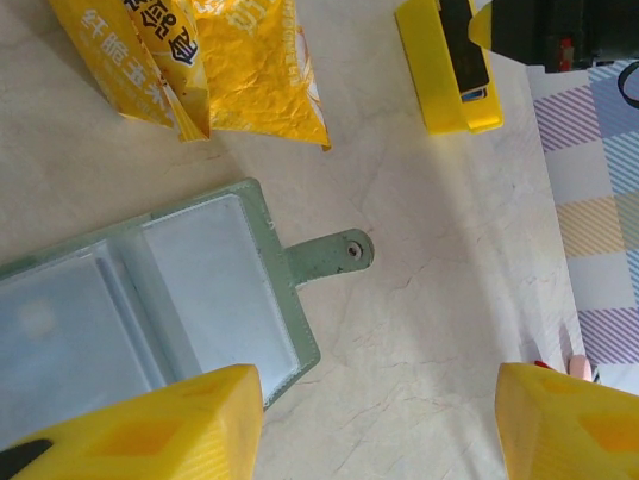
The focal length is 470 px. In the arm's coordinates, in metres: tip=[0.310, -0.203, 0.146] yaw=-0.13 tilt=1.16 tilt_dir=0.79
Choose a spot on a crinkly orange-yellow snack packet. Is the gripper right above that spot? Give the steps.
Crinkly orange-yellow snack packet: pixel (215, 43)
Going straight down, the gripper lands at: (98, 391)
Gap right in the image ~ 0.000 m
Gap up in the image ~ 0.125 m
Image right, in the arm's axes = (cos(yaw), sin(yaw)) = (cos(-0.13), sin(-0.13)) = (0.992, -0.130)
Image up, in the arm's axes = (-sin(yaw), cos(yaw)) = (0.130, 0.992)
Move = gap right * image right + gap up * image up = 0.000 * (0.992, -0.130) + 0.125 * (0.130, 0.992) = (0.016, 0.124) m
Target = tip + move = (0.310, -0.203) + (0.016, 0.124) = (0.326, -0.079) m
Distance to move = sqrt(0.016**2 + 0.124**2) = 0.125 m
Lined up (within 0.02 m)? 0.125 >= 0.02, so no
